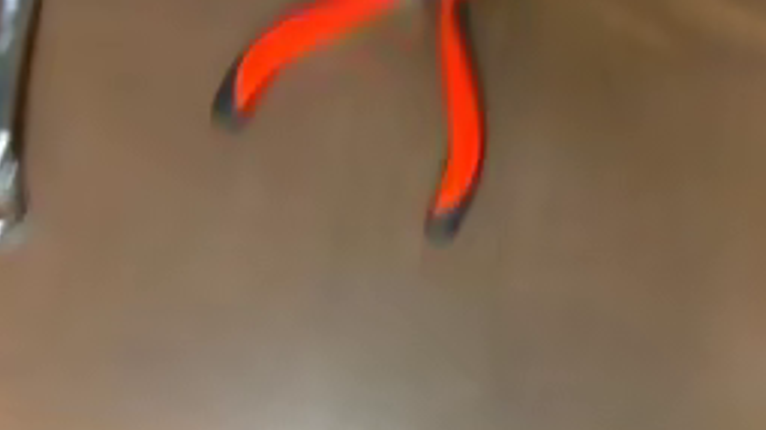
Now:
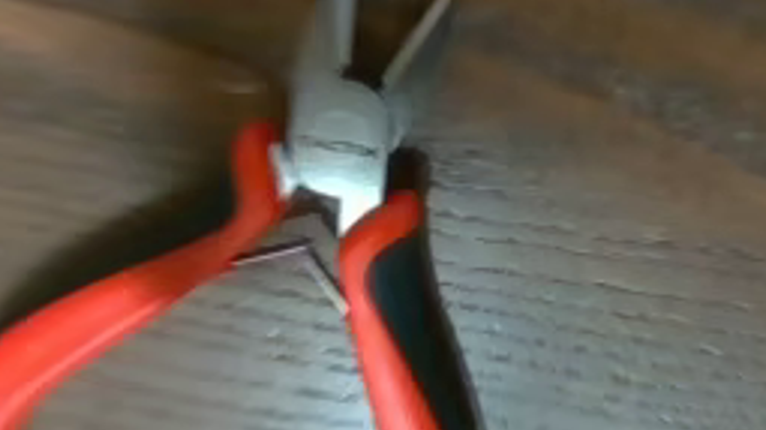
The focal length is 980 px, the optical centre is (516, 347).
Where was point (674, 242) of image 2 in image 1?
[578, 27]
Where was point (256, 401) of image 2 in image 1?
[383, 85]
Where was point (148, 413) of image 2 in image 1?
[331, 87]
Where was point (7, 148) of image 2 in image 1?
out of view
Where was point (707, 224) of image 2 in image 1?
[592, 20]
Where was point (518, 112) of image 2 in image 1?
out of view
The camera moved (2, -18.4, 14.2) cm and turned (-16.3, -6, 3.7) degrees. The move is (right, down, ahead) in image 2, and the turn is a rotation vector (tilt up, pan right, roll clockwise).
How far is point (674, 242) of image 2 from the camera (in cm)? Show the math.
Match in image 1: (578, 27)
Lens distortion: small
With the camera's turn undone = (578, 27) rotated by (16.3, 6, -3.7) degrees = (666, -338)
Shift in y = -338 − 242 = -580 px
Pixels from centre = -338 − 347 = -685 px
Depth = (focal length × move down − pixels from centre × move ahead) ÷ shift = (980 × (-18.4) − (-685) × 14.2) ÷ (-580) = (-18032 − (-9727)) ÷ (-580) = -8305 ÷ (-580) = 14.3 cm
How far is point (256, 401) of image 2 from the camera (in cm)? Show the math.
Match in image 1: (383, 85)
Lens distortion: small
With the camera's turn undone = (383, 85) rotated by (16.3, 6, -3.7) degrees = (448, -236)
Shift in y = -236 − 401 = -637 px
Pixels from centre = -236 − 347 = -583 px
Depth = (focal length × move down − pixels from centre × move ahead) ÷ shift = (980 × (-18.4) − (-583) × 14.2) ÷ (-637) = (-18032 − (-8278.6)) ÷ (-637) = -9753.4 ÷ (-637) = 15.3 cm
